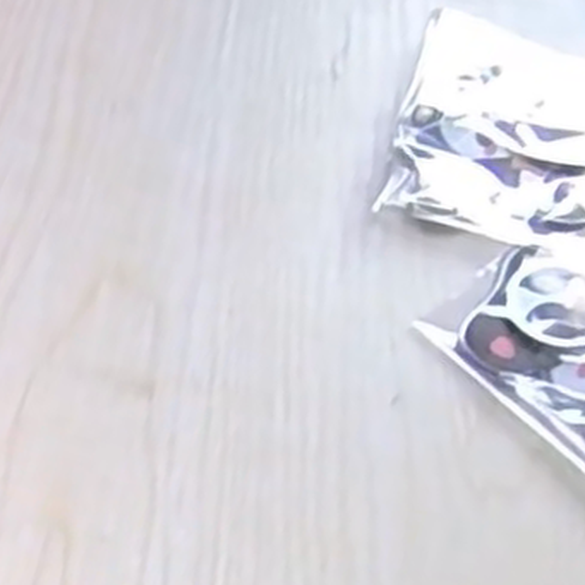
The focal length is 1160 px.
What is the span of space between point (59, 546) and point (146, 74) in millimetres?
130

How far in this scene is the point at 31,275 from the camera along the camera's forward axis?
0.877 ft

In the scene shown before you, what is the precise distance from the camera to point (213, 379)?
9.96 inches

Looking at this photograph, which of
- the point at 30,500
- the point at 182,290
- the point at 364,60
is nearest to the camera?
the point at 30,500

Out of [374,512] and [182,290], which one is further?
[182,290]

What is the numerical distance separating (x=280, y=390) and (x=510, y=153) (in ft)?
0.28

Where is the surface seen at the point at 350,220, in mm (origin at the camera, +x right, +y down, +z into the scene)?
(14, -17, 279)

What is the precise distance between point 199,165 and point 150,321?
46 millimetres

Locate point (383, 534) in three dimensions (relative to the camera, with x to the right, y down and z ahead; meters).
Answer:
(0.018, 0.048, 0.235)

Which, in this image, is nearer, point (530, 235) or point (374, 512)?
point (374, 512)

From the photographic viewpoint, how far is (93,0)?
1.050 ft

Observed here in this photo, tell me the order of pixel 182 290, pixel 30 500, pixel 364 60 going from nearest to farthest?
pixel 30 500 → pixel 182 290 → pixel 364 60

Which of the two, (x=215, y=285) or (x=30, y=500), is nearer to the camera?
(x=30, y=500)

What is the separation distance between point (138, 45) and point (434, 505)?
0.15m

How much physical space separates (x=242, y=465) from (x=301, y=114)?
98mm

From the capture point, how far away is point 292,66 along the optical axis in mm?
303

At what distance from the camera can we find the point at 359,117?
29.5 cm

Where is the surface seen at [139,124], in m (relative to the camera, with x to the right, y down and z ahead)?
(-0.039, -0.043, 0.294)

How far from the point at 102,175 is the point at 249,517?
0.313 feet

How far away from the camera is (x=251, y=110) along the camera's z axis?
296mm

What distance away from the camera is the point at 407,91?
0.973ft

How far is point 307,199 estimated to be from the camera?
0.922ft

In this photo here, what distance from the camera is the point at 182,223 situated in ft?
0.90
